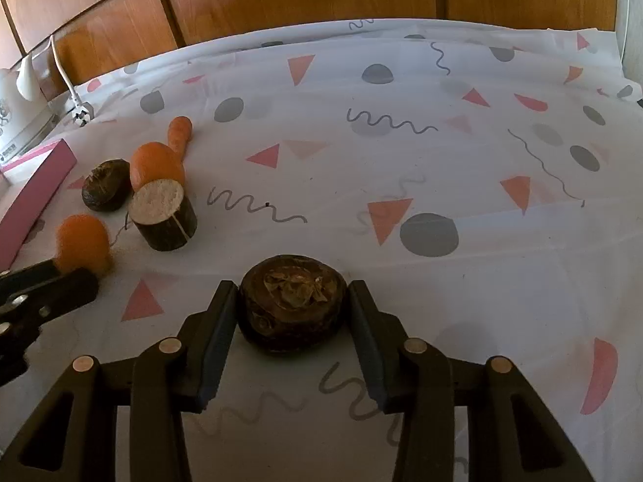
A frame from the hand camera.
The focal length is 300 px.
20 mm of clearance, enough for the dark brown fruit located at (291, 298)? nope
In this picture, how far from the camera is the small carrot located at (179, 132)? (Unit: mm) A rough figure will do. 232 mm
What depth would a depth sensor at the camera report for the dark brown fruit located at (291, 298)? (Unit: mm) A rough figure will do. 104 mm
How far does the dark brown fruit located at (291, 298) sit from the patterned cloth located at (492, 176)? (Unit: mm) A rough figure will do. 140 mm
If I drew a straight line from the dark round fruit located at (106, 189) to the small carrot located at (179, 132), how long would it be? (Unit: mm) A rough figure will do. 78 mm
Distance of the dark round fruit located at (106, 189) from the lens? (Unit: mm) A rough figure will do. 187 mm
